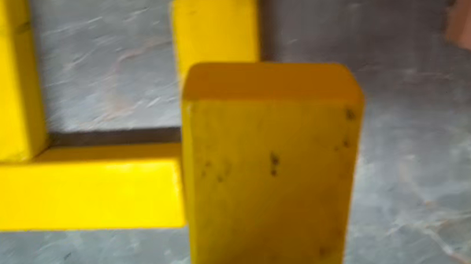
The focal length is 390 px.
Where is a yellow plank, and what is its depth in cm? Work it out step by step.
Position in the image: (271, 182)
Edges: (189, 246), (344, 246)
Apparent span = 344 - 189 = 155 px
Physical span ~ 3.0 cm
Distance = focal length * physical span / apparent span = 390 * 3.0 / 155 = 7.5 cm
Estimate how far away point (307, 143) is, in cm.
6.7
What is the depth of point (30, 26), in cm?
15.7
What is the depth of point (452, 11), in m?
0.14
